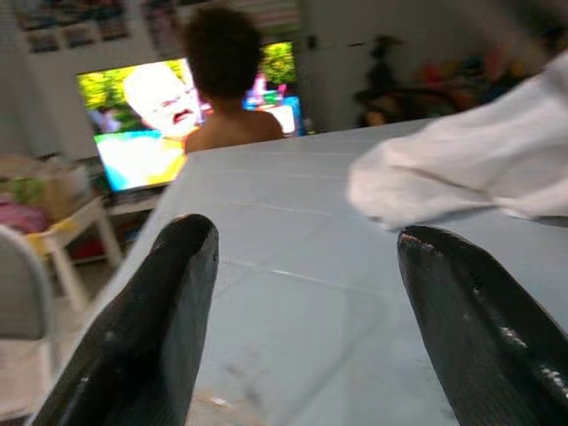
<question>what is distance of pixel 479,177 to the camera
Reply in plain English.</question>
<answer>From where the picture was taken, pixel 479,177 is about 0.318 m away.</answer>
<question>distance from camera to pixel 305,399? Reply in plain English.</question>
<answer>Pixel 305,399 sits 0.165 m from the camera.</answer>
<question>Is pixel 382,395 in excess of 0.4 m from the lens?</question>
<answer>No</answer>
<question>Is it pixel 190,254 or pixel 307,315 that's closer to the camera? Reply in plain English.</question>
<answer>Comparing pixel 190,254 with pixel 307,315, the nearer to the camera is pixel 190,254.</answer>
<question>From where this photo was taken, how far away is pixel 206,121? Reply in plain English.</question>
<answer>Pixel 206,121 is at a depth of 0.903 m.</answer>
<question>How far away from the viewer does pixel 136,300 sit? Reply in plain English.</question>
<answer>The distance from the camera to pixel 136,300 is 0.062 m.</answer>
